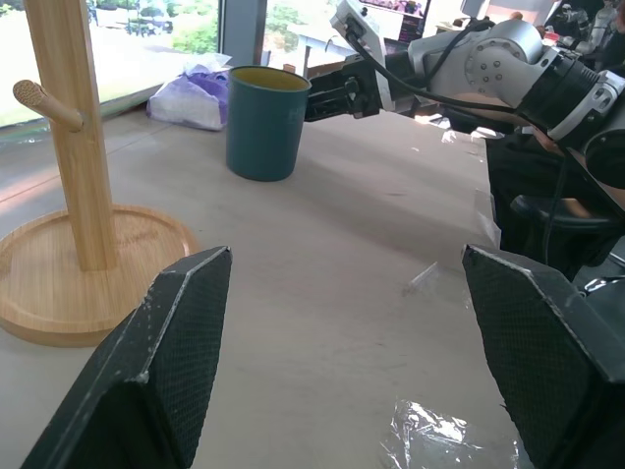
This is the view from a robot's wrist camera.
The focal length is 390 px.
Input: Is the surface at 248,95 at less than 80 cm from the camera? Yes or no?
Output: Yes
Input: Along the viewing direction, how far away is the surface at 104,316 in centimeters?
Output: 21.1 cm
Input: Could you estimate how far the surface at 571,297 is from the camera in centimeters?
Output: 6.7 cm
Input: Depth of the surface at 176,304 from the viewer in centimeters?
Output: 6.7 cm
